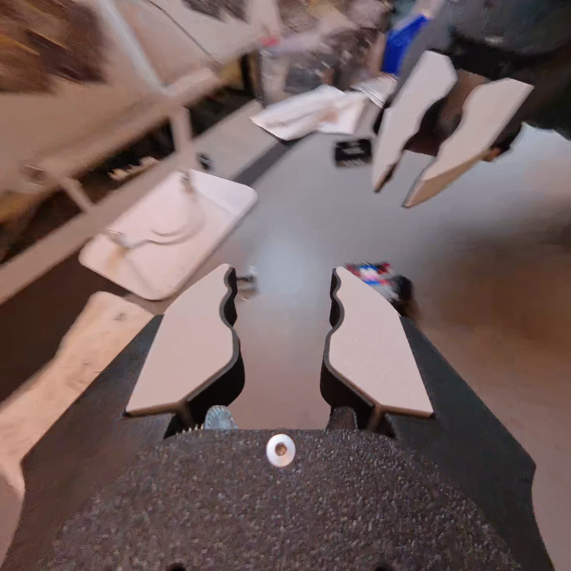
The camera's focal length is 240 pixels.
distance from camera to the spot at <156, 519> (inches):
1.6
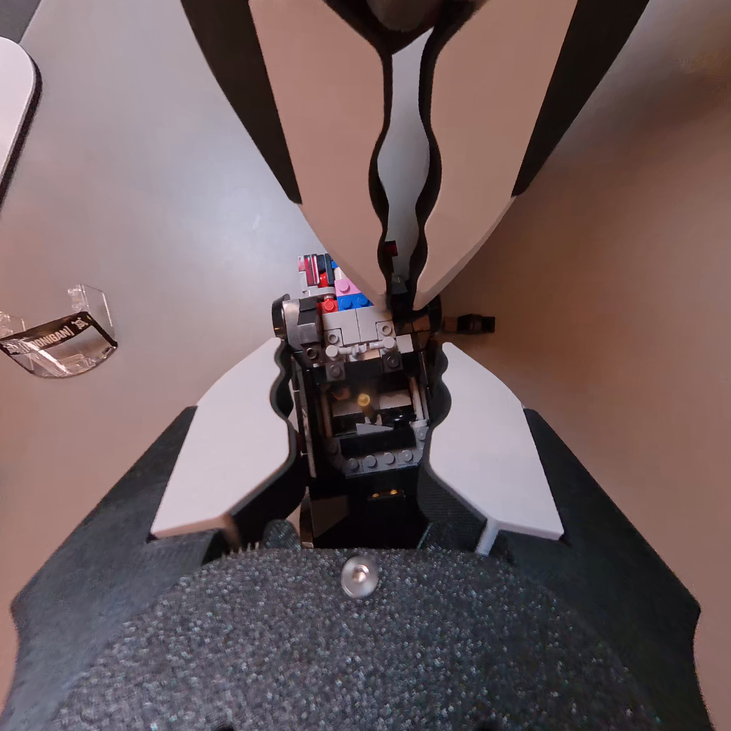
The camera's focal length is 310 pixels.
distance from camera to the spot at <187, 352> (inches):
6.6
